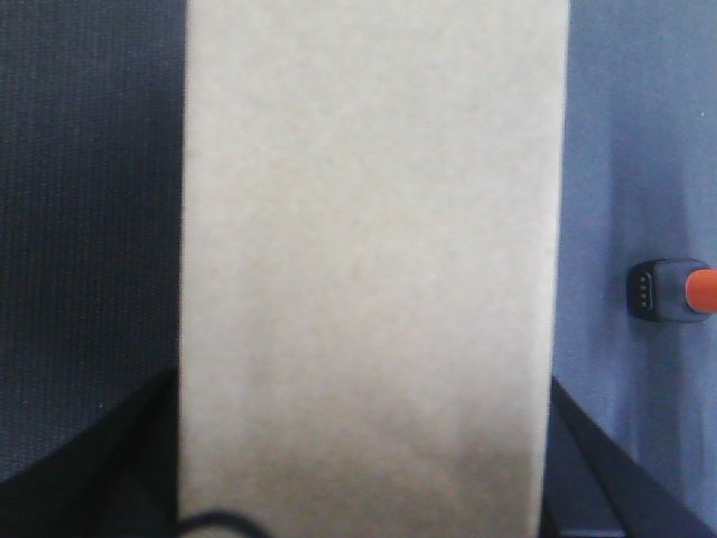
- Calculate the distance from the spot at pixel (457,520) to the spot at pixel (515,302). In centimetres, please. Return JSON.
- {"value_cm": 2.8}
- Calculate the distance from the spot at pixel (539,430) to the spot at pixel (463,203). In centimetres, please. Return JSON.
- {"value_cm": 3.0}
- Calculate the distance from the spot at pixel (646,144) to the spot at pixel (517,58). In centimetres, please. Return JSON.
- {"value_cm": 32.5}
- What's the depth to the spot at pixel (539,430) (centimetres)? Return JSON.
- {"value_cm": 7.0}
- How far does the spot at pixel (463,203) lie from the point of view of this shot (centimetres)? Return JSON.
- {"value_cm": 7.0}
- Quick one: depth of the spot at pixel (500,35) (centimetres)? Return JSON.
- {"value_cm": 7.0}
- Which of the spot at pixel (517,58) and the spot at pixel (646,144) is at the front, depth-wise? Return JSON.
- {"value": "spot at pixel (517,58)"}
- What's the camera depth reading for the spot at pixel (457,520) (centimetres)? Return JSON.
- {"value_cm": 6.9}
